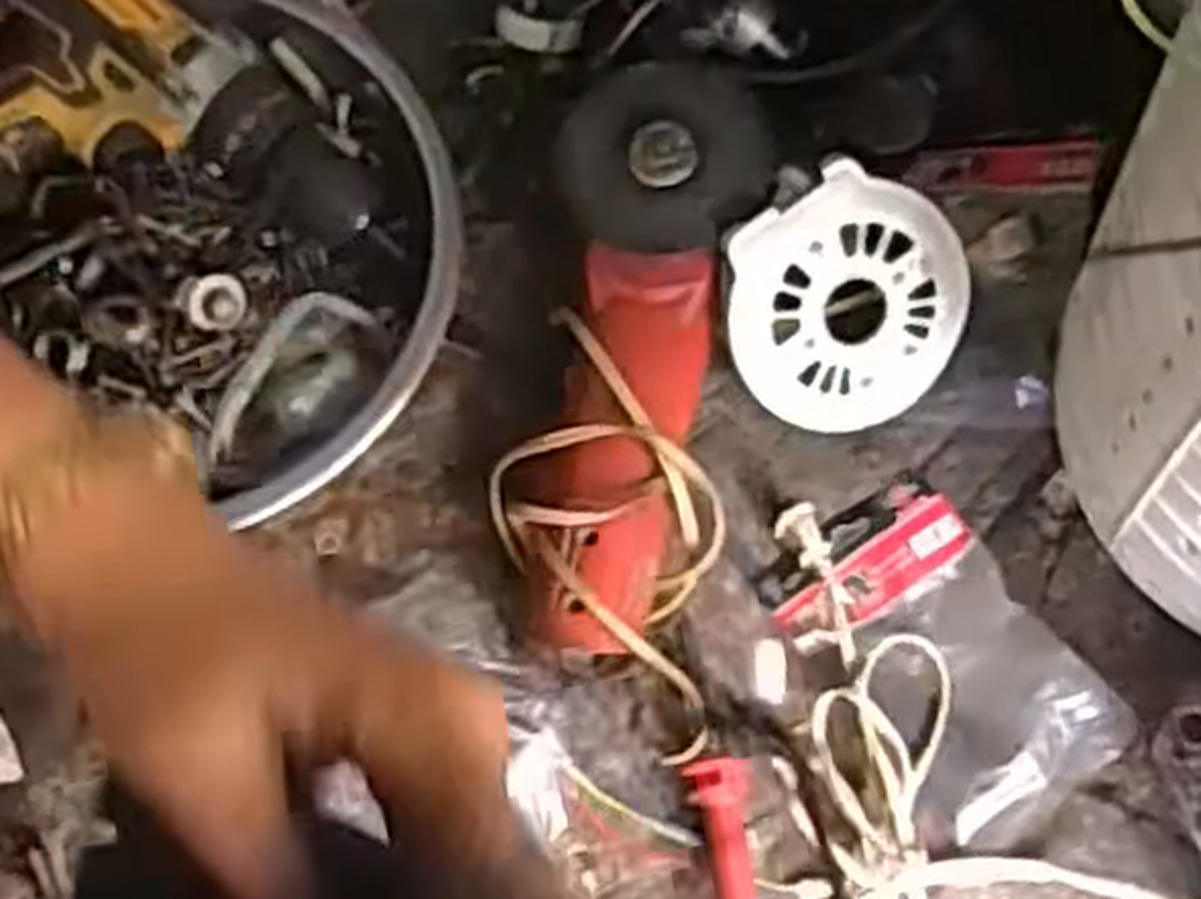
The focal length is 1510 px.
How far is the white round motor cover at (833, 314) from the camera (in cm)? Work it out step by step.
Edge pixels: (847, 158), (847, 435)
True size ≈ 13.3 cm
Apparent size = 435 − 158 = 277 px
Depth = focal length × true size ÷ apparent size = 1510 × 13.3 ÷ 277 = 72.5 cm
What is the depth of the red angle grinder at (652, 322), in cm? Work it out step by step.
Edge pixels: (652, 62), (615, 658)
True size ≈ 28.1 cm
Apparent size = √((652 − 615)² + (658 − 62)²) = 597 px
Depth = focal length × true size ÷ apparent size = 1510 × 28.1 ÷ 597 = 71.1 cm
